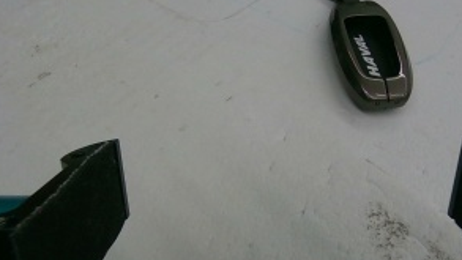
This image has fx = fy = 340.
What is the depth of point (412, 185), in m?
0.159
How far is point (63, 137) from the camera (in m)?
0.190
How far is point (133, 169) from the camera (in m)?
0.174
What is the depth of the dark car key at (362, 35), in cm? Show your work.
Actual size ≈ 3.7 cm
Endpoints: (335, 43), (395, 26)
Size in pixels = sqrt((395 - 335)^2 + (43 - 26)^2) = 62 px
Depth = focal length * actual size / size in pixels = 340 * 3.7 / 62 = 20.3 cm
